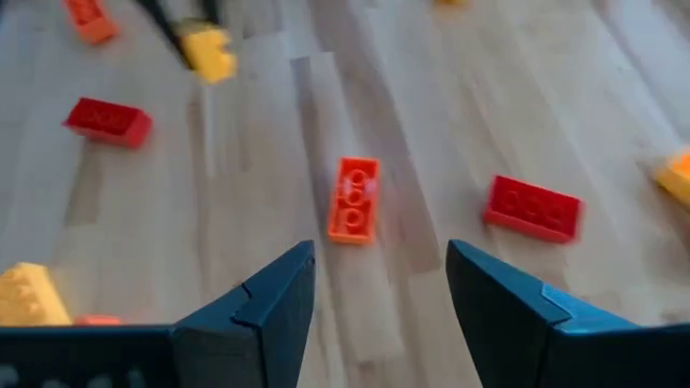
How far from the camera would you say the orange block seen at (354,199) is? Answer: 27.1 centimeters.
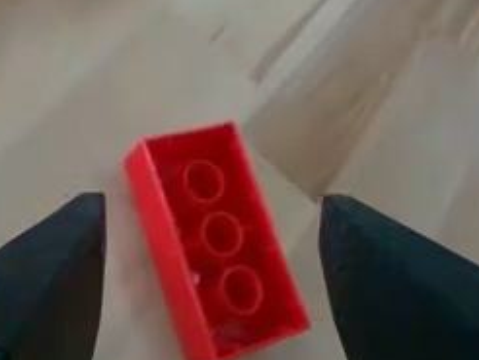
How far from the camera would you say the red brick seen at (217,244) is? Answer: 18.3 centimeters.
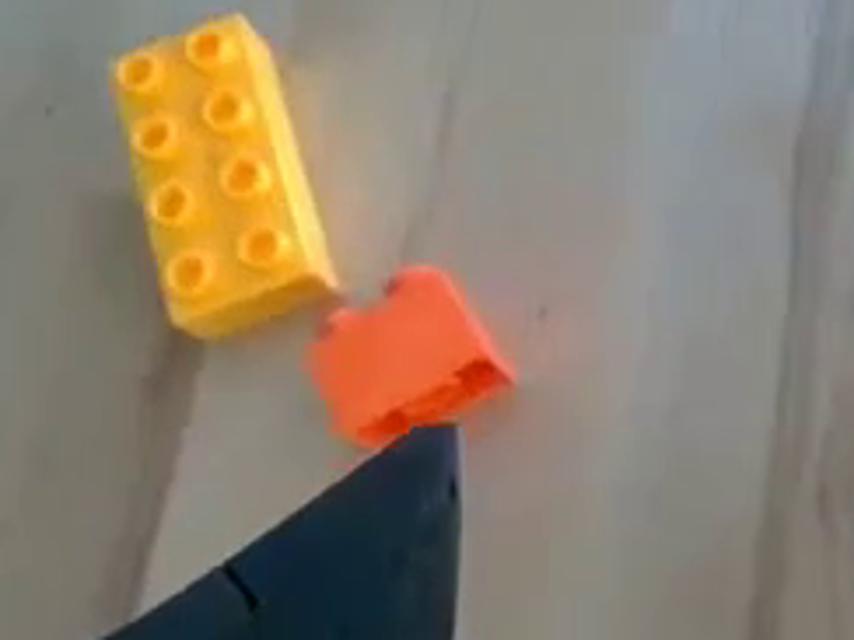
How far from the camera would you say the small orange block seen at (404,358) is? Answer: 21.6 centimeters.
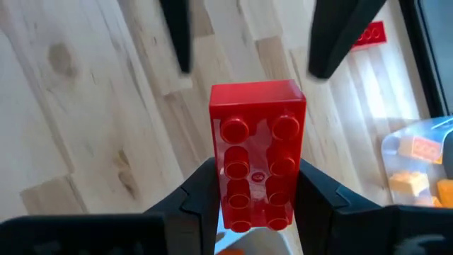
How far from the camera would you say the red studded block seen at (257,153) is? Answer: 8.2 centimeters.
